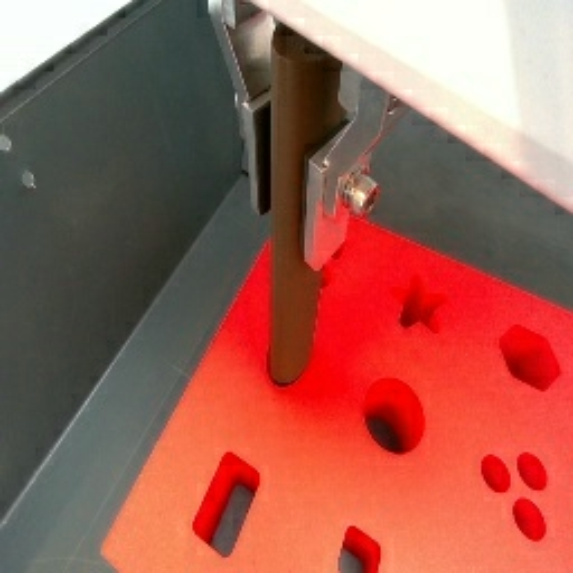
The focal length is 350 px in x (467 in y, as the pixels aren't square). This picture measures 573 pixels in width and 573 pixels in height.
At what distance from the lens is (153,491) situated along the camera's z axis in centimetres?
18.7

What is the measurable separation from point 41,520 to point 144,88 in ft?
0.79

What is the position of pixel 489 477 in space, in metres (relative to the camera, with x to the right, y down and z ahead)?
(0.119, 0.082, 0.197)

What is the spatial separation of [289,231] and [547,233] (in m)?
0.26

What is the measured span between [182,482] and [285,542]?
0.06 metres

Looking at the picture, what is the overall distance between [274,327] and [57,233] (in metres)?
0.16

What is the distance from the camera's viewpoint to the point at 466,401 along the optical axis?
20.7 cm

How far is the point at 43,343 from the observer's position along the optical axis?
23.4 centimetres

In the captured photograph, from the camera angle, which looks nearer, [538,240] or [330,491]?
[330,491]

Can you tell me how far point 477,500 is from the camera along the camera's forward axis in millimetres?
182

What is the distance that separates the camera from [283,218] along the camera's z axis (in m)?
0.14

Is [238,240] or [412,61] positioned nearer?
[412,61]

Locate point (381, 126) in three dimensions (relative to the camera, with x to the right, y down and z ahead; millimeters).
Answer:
(30, -35, 102)

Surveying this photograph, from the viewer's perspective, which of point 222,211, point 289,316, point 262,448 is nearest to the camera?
point 289,316

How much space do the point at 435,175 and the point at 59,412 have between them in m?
0.34

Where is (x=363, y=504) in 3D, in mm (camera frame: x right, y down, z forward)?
(44, 86, 183)

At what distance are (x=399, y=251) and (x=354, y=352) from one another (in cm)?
7.7

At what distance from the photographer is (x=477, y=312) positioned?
0.24 meters

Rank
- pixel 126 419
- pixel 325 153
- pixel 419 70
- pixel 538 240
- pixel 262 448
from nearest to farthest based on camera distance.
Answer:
1. pixel 419 70
2. pixel 325 153
3. pixel 262 448
4. pixel 126 419
5. pixel 538 240

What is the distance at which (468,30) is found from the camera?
6.0 centimetres

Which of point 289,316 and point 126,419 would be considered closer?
point 289,316

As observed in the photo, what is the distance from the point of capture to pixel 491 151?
64 mm

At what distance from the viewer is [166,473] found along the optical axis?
0.629 ft
